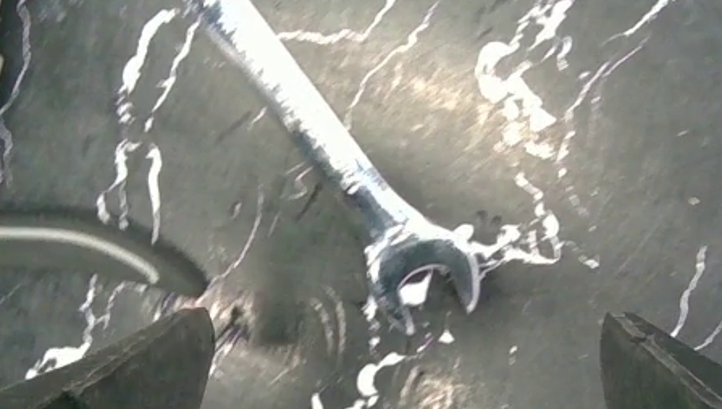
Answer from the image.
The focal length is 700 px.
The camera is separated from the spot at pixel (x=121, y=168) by 22 cm.
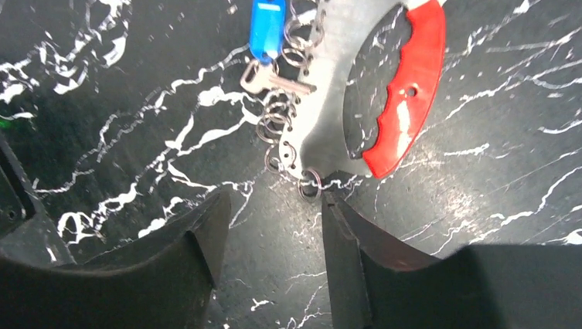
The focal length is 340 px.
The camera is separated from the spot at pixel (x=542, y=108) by 20 cm.
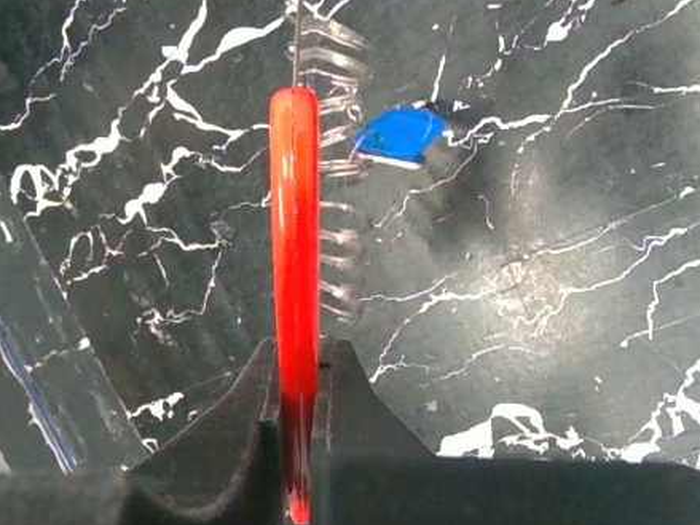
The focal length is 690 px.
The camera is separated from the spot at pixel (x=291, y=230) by 10 cm.
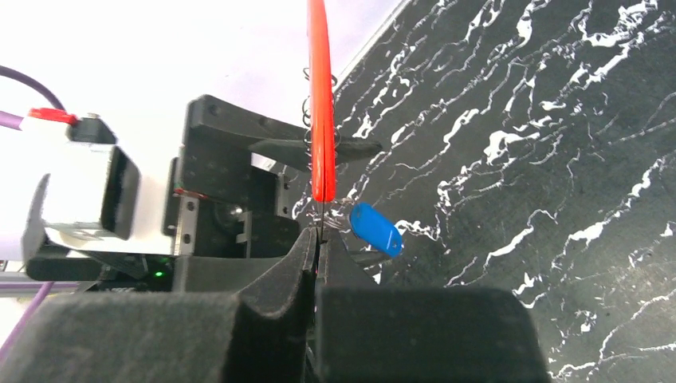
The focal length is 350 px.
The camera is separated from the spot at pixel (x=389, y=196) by 45 cm.
